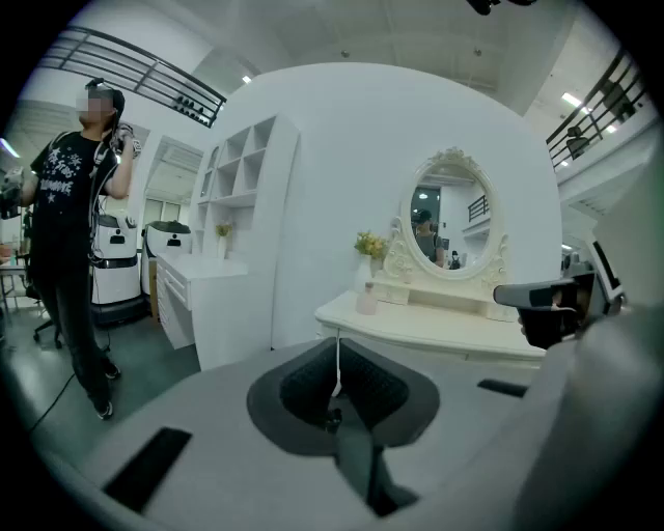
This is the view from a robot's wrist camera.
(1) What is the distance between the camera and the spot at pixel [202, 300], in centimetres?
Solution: 63.1
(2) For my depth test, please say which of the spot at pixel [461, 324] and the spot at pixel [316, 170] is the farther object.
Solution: spot at pixel [316, 170]
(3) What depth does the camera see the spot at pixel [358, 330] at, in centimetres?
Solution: 41.8
